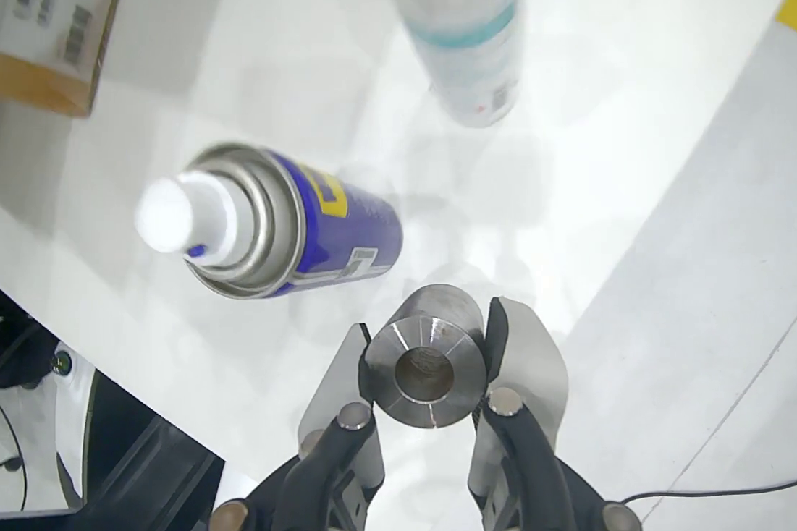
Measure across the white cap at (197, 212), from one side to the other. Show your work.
Physical size ≈ 2.0 cm
Edge pixels: (184, 253), (211, 173)
Size in the image = √((211 - 184)² + (253 - 173)²) = 84 px
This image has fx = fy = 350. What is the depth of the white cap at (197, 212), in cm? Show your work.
Depth = focal length · physical size / size in the image = 350 · 2.0 / 84 = 8.3 cm
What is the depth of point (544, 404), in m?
0.095
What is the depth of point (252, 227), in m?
0.088
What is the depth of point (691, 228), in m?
0.614
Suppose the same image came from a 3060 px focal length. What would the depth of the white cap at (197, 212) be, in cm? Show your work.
Depth = focal length · physical size / size in the image = 3060 · 2.0 / 84 = 72.9 cm
